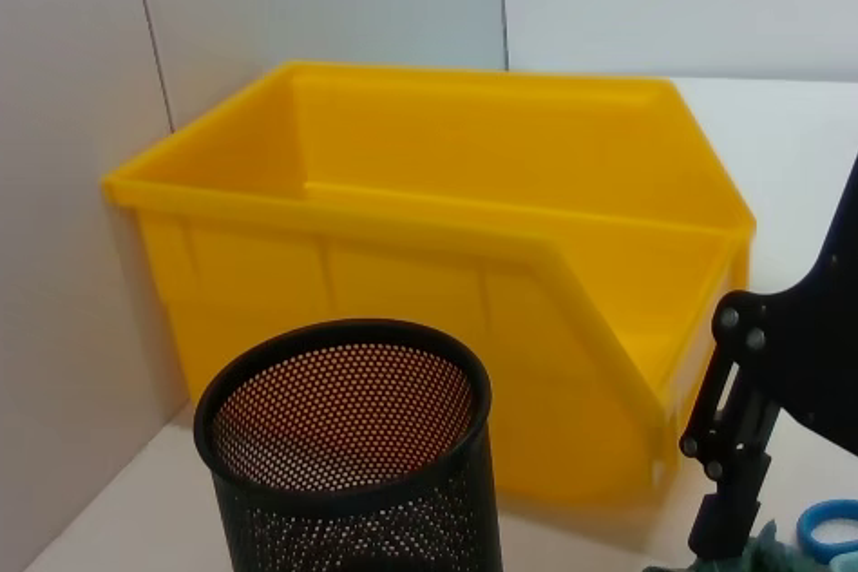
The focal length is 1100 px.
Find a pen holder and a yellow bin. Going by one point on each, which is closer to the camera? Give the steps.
Pen holder: pixel (341, 437), depth ≈ 34.8 cm
Yellow bin: pixel (551, 219), depth ≈ 48.2 cm
Depths: 34.8 < 48.2
Closer: pen holder
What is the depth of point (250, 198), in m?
0.396
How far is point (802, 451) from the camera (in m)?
0.414
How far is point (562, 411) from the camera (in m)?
0.372
